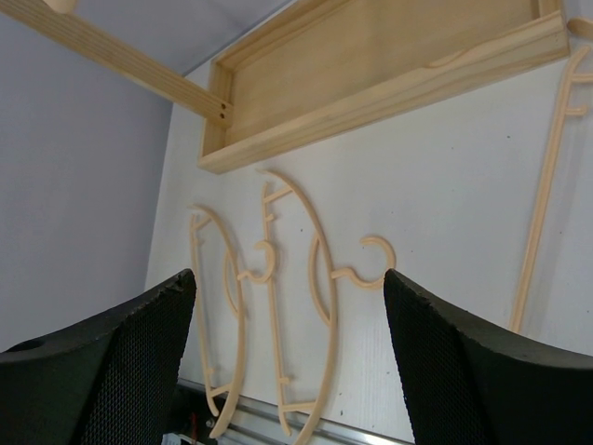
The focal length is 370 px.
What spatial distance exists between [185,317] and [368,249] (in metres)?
0.342

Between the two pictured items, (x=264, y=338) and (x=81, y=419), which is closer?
(x=81, y=419)

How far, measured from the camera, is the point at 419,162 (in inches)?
16.96

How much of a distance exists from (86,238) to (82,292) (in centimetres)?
12.0

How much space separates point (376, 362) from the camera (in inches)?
16.11

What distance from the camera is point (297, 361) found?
48.4 centimetres

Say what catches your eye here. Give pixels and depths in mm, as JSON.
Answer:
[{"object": "table", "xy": [289, 325], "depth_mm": 508}]

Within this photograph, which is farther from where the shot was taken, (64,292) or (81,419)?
(64,292)

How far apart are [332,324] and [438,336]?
378mm

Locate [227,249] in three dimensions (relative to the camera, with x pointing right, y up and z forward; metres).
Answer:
(-0.119, -0.047, 0.629)

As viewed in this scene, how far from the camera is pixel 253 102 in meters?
0.690

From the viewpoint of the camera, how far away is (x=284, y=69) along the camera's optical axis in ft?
2.127

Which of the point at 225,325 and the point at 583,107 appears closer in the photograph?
the point at 583,107

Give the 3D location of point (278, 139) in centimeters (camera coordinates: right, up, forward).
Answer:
(-2.7, 12.7, 56.0)

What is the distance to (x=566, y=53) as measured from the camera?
345 millimetres

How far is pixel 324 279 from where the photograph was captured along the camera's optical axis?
486 millimetres

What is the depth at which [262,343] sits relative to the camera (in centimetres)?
53.6

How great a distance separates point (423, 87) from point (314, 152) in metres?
0.190
